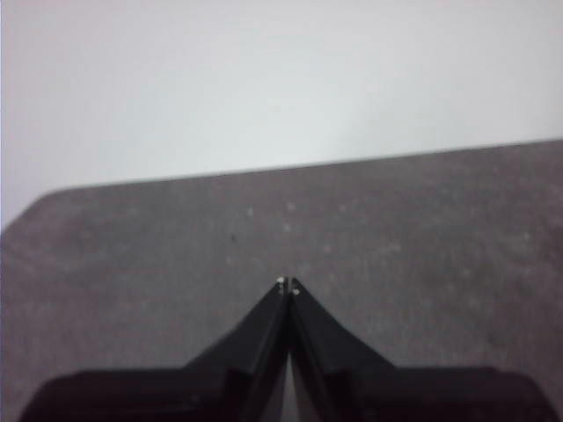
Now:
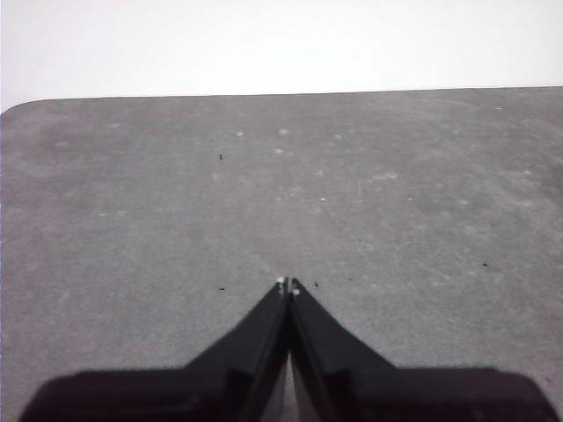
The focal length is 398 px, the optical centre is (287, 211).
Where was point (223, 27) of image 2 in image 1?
[231, 114]
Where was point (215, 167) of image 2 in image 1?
[229, 249]
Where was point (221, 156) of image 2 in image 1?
[233, 238]
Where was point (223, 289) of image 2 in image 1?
hidden
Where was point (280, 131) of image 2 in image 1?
[287, 206]
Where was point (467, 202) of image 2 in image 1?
[469, 272]
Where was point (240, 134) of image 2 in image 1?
[250, 212]
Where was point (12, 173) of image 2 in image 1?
[42, 268]
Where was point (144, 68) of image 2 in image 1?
[160, 154]
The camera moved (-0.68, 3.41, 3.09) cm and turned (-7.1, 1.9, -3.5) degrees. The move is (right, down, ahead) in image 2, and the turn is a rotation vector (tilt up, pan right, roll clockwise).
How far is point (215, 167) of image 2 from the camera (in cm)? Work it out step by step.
Match in image 1: (229, 249)
Lens distortion: small
Without the rotation = (229, 249) rotated by (7.1, -1.9, 3.5) degrees = (215, 196)
Disparity in y = 196 - 167 = 29 px
Pixels from centre = 196 - 211 = -15 px
Depth = (focal length * move down - pixels from centre * move ahead) / disparity = (398 * 3.41 - (-15) * 3.09) / 29 = (1357.18 - (-46.35)) / 29 = 1403.53 / 29 = 48.4 cm
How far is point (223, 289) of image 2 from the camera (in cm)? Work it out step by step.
Match in image 1: hidden, so can't triangulate
Depth: about 30.9 cm
